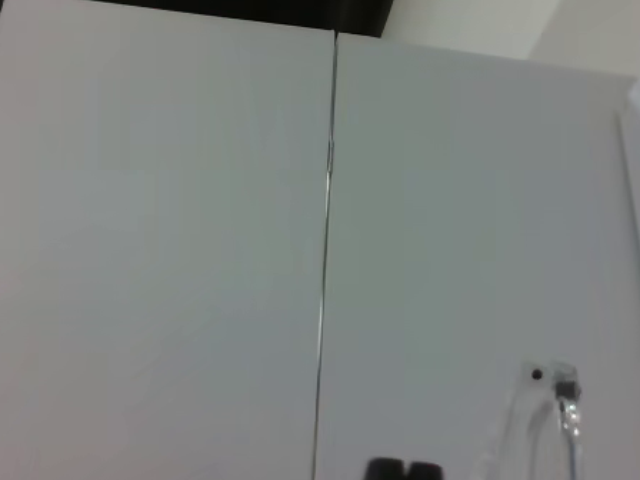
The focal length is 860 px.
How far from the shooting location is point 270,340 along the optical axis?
2.802 ft

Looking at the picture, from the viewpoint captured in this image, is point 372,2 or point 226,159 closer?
point 226,159

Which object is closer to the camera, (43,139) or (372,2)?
(43,139)

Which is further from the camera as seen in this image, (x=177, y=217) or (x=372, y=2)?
(x=372, y=2)

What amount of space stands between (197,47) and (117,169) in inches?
7.38

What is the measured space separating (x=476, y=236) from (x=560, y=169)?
15.0cm

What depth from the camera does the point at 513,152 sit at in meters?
1.015

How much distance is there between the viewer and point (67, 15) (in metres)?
0.991

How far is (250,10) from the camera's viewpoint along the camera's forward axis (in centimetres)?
342.3

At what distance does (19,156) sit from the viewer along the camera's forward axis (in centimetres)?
89.9

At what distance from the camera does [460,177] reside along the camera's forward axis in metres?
0.985

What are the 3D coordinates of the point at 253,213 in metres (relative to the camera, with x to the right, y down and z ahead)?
(-0.070, -0.028, 0.916)

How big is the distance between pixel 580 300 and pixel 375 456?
0.293m

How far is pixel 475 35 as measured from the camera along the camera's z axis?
213.9cm

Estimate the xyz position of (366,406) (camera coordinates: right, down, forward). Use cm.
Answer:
(4.5, 16.2, 84.2)

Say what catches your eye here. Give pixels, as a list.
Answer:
- glasses (545,460)

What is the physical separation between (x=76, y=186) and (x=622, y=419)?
605 mm

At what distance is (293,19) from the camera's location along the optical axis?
3.436 meters
